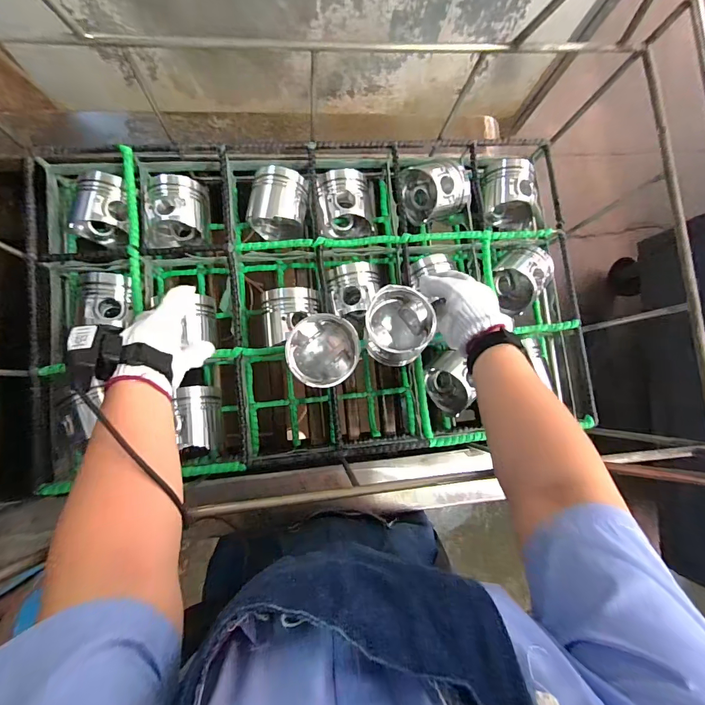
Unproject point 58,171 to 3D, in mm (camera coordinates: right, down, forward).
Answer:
(-459, -283, 587)

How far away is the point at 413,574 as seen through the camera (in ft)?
0.884

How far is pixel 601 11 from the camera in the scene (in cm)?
101.0

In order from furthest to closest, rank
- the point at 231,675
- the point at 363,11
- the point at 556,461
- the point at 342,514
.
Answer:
the point at 363,11
the point at 342,514
the point at 556,461
the point at 231,675

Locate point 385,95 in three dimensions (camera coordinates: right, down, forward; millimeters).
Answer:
(106, -834, 1221)

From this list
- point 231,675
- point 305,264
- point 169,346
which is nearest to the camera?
point 231,675

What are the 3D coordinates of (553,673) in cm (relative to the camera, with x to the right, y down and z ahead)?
(10.7, 17.1, 20.0)

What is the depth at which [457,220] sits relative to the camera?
67.2 cm

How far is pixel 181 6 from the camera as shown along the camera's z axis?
34.97 inches

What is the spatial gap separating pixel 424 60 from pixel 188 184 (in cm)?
91.6

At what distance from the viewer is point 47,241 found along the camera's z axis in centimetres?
55.4

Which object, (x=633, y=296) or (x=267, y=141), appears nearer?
(x=267, y=141)

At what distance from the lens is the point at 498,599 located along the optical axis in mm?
255

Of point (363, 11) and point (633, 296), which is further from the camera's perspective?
point (633, 296)

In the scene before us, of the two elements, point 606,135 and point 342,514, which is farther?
point 606,135

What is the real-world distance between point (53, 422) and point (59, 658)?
0.419 metres

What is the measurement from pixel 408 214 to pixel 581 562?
21.83 inches

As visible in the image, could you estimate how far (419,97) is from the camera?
1216 millimetres

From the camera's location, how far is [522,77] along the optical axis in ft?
3.984

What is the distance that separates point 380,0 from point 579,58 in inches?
26.25

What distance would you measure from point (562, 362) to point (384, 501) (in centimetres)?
37.7

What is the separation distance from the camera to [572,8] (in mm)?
1010

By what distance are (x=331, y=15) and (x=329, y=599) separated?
122.7cm
